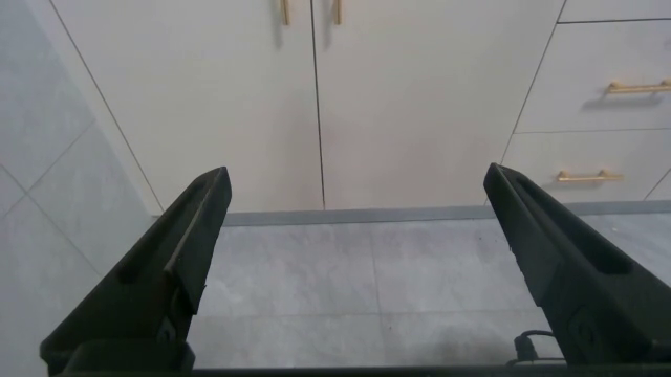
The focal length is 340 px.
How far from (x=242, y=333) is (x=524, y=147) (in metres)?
0.753

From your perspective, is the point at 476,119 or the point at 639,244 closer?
the point at 476,119

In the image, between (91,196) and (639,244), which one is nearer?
(91,196)

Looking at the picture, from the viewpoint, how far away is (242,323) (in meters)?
0.792

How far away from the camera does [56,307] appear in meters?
0.561

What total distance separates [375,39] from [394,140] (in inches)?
8.68

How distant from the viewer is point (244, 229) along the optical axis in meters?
0.971

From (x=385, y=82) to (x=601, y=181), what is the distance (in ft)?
2.081

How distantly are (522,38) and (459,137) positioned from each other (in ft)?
0.699

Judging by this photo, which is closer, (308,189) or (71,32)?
(71,32)

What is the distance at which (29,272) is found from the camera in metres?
0.513

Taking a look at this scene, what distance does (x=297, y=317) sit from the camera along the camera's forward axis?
0.796 m

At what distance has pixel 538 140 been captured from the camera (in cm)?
72.9

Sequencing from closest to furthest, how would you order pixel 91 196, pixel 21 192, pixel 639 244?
1. pixel 21 192
2. pixel 91 196
3. pixel 639 244

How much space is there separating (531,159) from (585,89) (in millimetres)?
179

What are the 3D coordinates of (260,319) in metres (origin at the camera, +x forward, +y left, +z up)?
(0.795, 0.169, -0.301)

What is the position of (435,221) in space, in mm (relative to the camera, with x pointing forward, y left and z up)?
(965, -290, -86)

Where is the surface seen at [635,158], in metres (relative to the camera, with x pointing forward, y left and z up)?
(0.779, -0.701, 0.074)

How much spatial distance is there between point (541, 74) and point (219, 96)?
0.588 meters

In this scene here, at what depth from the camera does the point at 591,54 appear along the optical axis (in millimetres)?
590

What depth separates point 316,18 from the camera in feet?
1.748

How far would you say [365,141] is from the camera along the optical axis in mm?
715

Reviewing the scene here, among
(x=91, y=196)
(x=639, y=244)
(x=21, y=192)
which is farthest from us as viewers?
(x=639, y=244)
